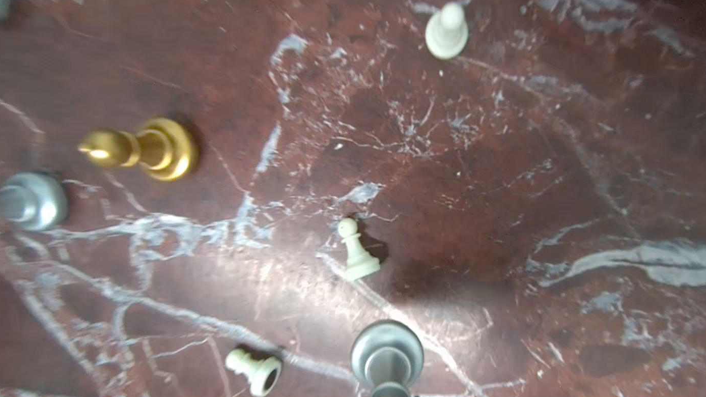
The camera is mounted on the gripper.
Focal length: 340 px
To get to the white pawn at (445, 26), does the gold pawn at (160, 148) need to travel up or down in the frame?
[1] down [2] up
2

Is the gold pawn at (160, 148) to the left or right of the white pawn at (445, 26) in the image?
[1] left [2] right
1

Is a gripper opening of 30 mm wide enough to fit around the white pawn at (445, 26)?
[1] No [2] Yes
2

